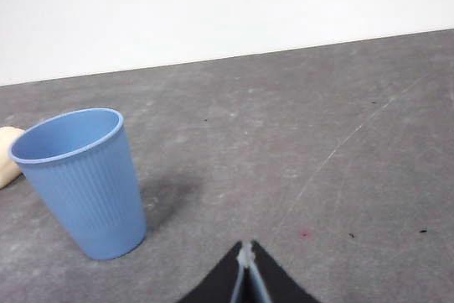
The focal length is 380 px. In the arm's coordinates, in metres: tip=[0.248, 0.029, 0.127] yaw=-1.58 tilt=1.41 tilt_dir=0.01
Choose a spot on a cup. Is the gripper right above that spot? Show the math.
Cup: pixel (74, 157)
Spot straight below the gripper: below the picture
Offset right in the picture ≈ -0.116 m
Offset up in the picture ≈ 0.121 m
Picture right, in the arm's axes = (cos(yaw), sin(yaw)) = (cos(-1.58), sin(-1.58)) = (-0.009, -1.000)
Picture up, in the arm's axes = (-sin(yaw), cos(yaw)) = (1.000, -0.009)
Move = offset right × picture right + offset up × picture up = -0.116 × (-0.009, -1.000) + 0.121 × (1.000, -0.009) = (0.122, 0.115) m
Goal = tip + move = (0.248, 0.029) + (0.122, 0.115) = (0.370, 0.144) m
Distance to move = √(0.122² + 0.115²) = 0.168 m
Lined up (within 0.02 m)? 0.168 ≥ 0.02, so no
